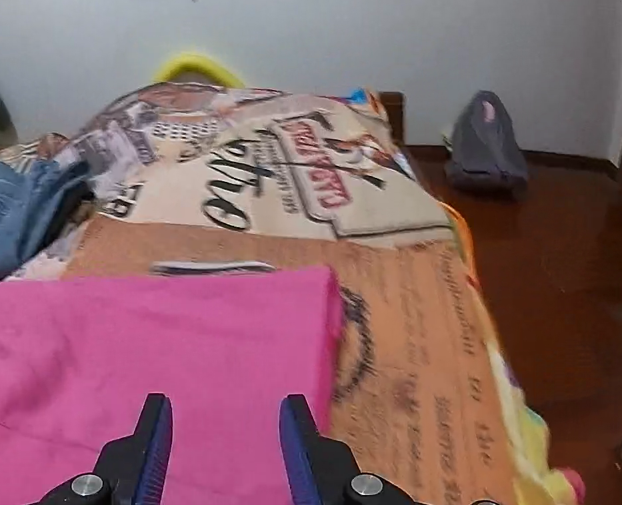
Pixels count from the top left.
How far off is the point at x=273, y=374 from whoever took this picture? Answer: I'd say 9.7 inches.
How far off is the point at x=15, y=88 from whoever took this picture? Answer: I'd say 53.7 inches.
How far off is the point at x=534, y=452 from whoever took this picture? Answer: I'd say 10.5 inches.
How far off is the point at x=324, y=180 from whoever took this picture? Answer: I'd say 19.2 inches.
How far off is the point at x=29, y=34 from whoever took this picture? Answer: I'd say 48.7 inches.
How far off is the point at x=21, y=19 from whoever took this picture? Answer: I'd say 46.9 inches.
